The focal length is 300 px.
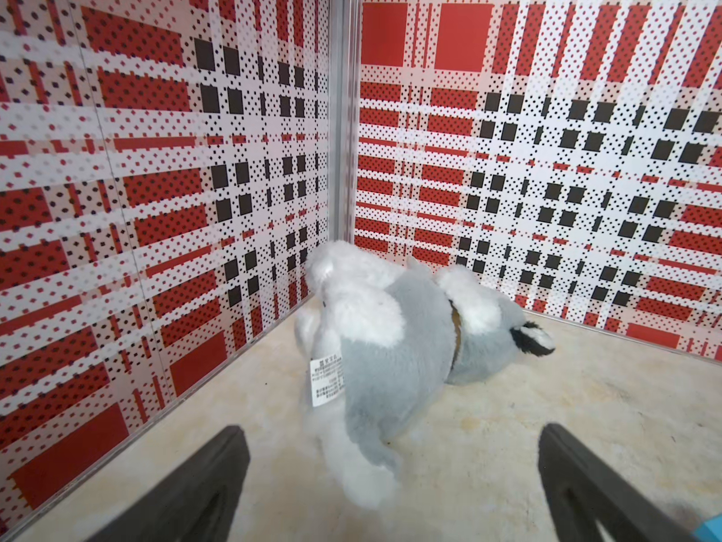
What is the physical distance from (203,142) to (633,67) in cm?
49.3

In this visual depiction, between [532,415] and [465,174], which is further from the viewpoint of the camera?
[465,174]

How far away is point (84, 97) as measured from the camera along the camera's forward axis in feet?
0.738

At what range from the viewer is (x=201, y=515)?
8.4 cm

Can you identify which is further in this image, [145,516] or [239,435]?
[239,435]

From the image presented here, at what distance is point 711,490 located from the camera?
224 mm

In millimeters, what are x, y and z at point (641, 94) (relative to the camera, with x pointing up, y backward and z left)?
(204, -339, -347)

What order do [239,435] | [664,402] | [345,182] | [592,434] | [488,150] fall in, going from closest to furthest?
[239,435], [592,434], [664,402], [488,150], [345,182]

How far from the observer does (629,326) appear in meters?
0.442

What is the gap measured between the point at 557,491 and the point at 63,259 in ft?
1.027

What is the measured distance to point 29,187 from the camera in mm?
212

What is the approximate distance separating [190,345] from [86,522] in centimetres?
15.8

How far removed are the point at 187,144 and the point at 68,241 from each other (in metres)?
0.117

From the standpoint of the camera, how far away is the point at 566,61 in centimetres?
35.8

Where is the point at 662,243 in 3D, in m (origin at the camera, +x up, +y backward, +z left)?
(0.036, -0.387, -0.426)

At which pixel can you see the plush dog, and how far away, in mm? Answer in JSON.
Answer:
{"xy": [398, 338], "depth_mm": 220}

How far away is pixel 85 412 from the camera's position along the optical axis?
27.5 cm

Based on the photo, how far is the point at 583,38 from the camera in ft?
1.127
